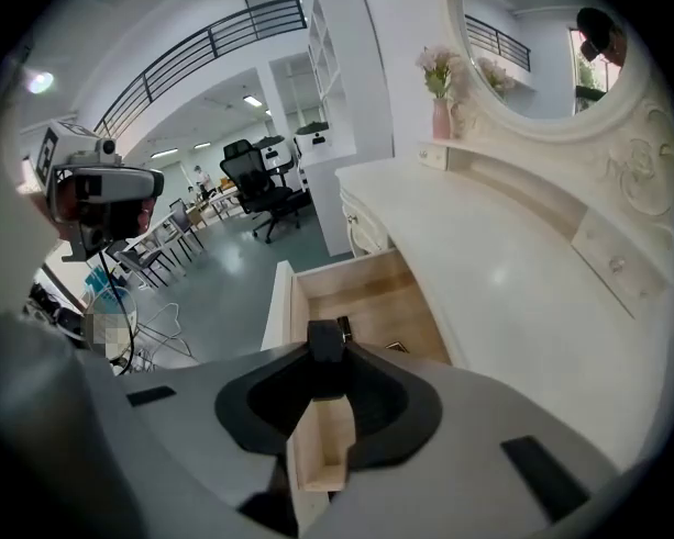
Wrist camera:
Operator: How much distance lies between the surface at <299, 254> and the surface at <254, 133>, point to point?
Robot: About 464.9 centimeters
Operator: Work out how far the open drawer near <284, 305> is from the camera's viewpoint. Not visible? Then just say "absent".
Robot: About 24.0 centimeters
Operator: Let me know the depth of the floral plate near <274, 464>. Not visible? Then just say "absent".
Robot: absent
